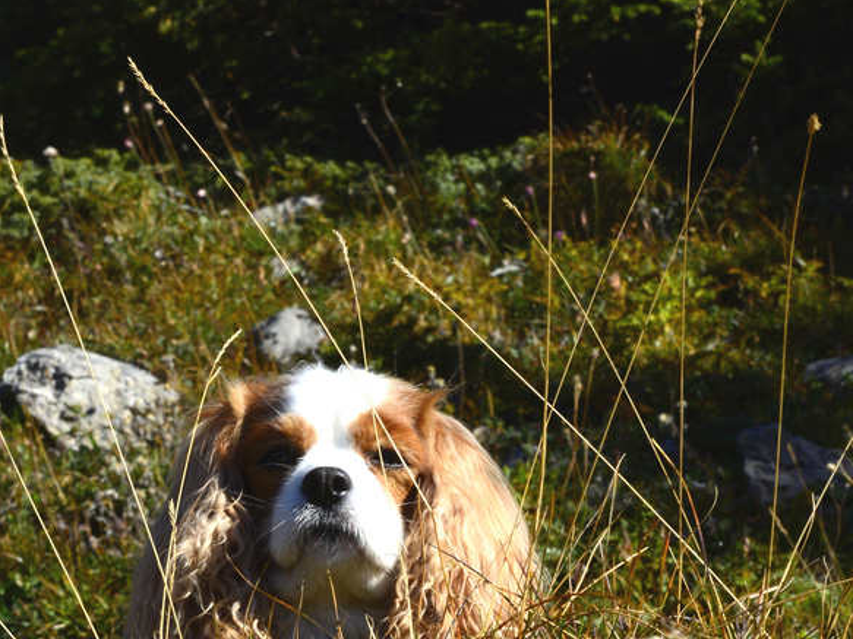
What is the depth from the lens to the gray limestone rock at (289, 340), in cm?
625.4
